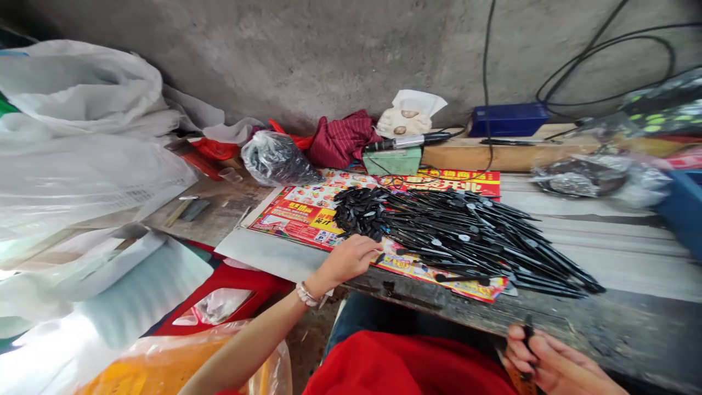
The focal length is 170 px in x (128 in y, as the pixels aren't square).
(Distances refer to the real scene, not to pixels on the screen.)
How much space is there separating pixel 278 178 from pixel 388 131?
38.2 centimetres

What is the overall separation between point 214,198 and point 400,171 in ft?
2.232

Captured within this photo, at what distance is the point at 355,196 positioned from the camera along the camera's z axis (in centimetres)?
47.8

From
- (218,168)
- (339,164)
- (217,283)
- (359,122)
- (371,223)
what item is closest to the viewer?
(371,223)

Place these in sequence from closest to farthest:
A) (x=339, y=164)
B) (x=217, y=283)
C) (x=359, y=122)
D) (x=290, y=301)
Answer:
(x=290, y=301) < (x=359, y=122) < (x=339, y=164) < (x=217, y=283)

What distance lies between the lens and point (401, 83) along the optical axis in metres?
0.468

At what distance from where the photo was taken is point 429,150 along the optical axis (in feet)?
1.608

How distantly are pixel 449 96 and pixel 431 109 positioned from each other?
5.7 cm

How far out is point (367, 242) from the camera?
13.03 inches

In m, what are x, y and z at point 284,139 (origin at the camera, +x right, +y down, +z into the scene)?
(-0.170, -0.215, 0.501)

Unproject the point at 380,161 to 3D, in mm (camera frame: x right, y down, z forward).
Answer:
(108, -130, 497)

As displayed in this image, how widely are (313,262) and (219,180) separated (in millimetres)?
624

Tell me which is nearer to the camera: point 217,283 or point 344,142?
point 344,142

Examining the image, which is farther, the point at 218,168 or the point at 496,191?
the point at 218,168

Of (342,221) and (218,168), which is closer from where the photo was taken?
(342,221)

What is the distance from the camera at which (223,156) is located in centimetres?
68.5

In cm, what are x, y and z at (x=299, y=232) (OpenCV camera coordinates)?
(-11.3, 12.8, 45.4)

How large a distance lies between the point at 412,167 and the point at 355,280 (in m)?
0.410

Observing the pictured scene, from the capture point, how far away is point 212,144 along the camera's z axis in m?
0.666

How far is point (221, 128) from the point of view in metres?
0.688

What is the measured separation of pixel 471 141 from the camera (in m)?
0.458

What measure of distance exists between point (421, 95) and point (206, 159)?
31.24 inches

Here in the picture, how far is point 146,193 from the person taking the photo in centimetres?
76.0
